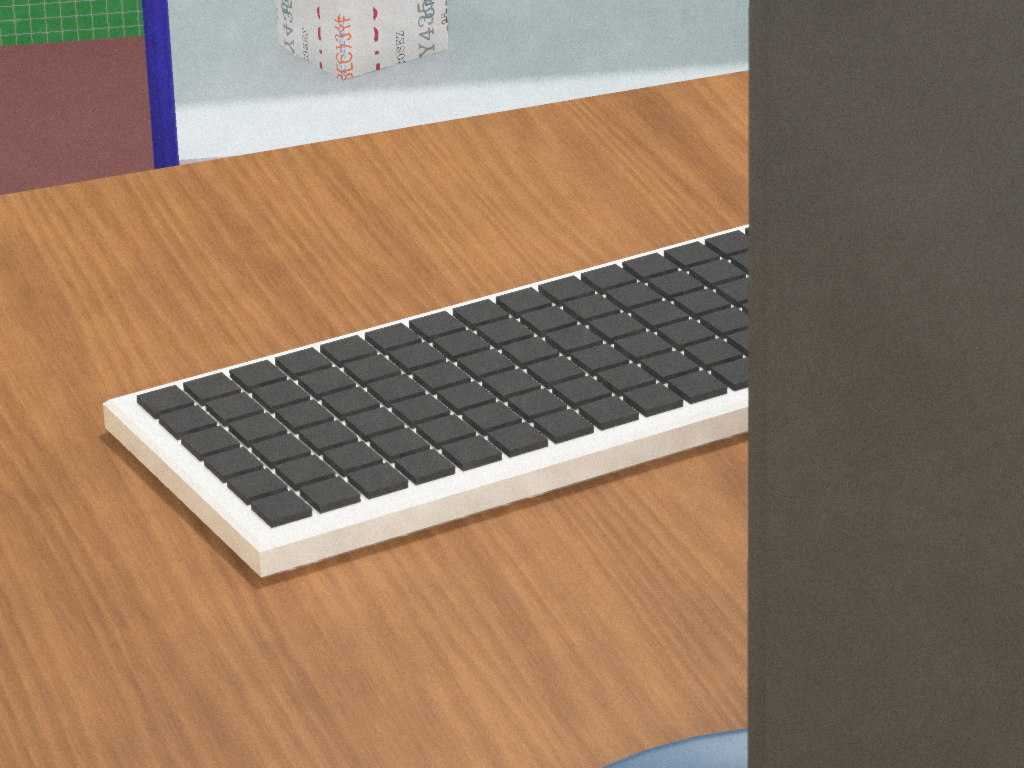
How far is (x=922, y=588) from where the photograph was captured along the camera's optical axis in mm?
835

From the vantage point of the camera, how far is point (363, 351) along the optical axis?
1.47 metres

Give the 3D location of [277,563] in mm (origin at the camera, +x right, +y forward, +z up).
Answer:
(-81, 1351, -62)

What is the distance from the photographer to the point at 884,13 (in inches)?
30.80

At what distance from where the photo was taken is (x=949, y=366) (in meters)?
0.81

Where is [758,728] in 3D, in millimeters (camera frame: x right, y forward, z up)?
(56, 887, -78)

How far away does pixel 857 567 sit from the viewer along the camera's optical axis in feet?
2.77

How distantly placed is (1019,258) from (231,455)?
64.8 cm

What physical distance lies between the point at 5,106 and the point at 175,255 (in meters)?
1.97

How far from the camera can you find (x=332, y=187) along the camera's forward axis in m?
1.64

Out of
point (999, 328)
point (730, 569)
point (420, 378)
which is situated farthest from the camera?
point (420, 378)

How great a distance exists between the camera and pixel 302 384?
1.45m

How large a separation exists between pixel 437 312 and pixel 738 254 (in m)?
0.12

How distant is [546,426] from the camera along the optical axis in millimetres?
1411

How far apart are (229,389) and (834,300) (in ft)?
2.12

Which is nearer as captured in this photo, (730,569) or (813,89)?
(813,89)

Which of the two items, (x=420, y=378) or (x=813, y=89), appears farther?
(x=420, y=378)

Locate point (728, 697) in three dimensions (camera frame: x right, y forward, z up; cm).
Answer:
(7.1, 127.7, -10.2)

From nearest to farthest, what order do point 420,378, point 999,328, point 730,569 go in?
point 999,328, point 730,569, point 420,378

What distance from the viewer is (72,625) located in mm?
1329

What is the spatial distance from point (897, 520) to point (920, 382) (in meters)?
0.04

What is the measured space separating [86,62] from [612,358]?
2.21 metres
